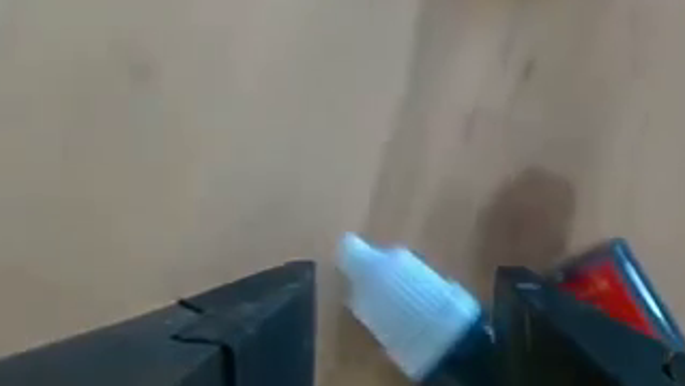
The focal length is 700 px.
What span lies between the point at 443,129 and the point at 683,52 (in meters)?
0.054

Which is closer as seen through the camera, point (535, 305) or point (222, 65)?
point (535, 305)

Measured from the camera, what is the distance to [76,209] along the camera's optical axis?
0.415 ft

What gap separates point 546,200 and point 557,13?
0.040 m

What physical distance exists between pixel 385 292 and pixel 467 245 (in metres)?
0.023

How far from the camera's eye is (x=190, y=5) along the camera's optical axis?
0.137 metres

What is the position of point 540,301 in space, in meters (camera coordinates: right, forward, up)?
(0.026, 0.091, -0.014)

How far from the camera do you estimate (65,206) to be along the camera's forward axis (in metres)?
0.126

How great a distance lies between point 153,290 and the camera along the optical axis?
0.406 ft

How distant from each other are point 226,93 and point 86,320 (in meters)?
0.048

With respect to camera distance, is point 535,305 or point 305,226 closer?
point 535,305

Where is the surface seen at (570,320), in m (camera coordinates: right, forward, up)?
(0.027, 0.084, -0.015)

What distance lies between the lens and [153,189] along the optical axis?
0.420 ft

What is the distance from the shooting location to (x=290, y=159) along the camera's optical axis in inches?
5.16

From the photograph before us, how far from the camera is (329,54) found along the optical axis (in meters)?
0.137

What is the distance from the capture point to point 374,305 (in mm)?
114

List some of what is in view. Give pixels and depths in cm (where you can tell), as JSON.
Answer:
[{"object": "white cap", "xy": [413, 318], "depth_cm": 11.1}, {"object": "red bottle", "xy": [606, 290]}]

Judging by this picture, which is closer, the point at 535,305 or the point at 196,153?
the point at 535,305
